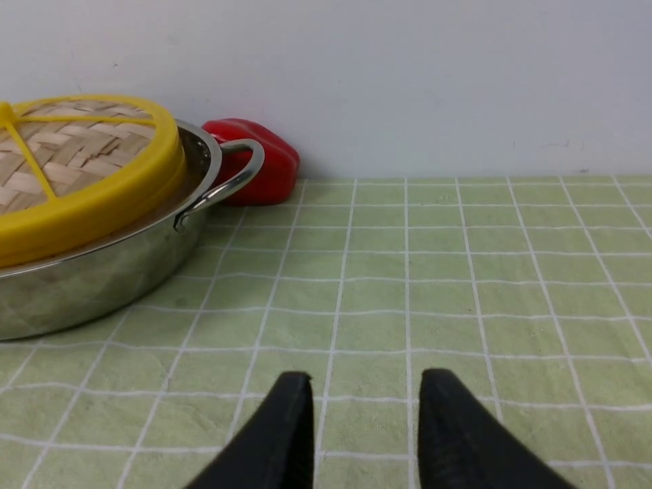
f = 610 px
If I'm looking through this camera, how far away is the pot at <32, 299>? Tell me briefly.
37.7 cm or so.
Which is closer to where the photo was taken from, point <604, 343> or point <242, 100>? Answer in a sentence.
The closer one is point <604, 343>.
Estimate depth: point <389, 195>. Tell me briefly.
Looks like 57.2 cm.
How much more depth does point <282, 79> have than point <171, 139>? Tell me briefly.
10.9 cm behind.
Say how far the pot at <32, 299> is from point <589, 149>. Answer in a sentence.
The distance is about 47.6 cm.
Out of point <589, 149> and point <495, 407>, which one is the farther away? Answer in a sentence.
Point <589, 149> is farther.
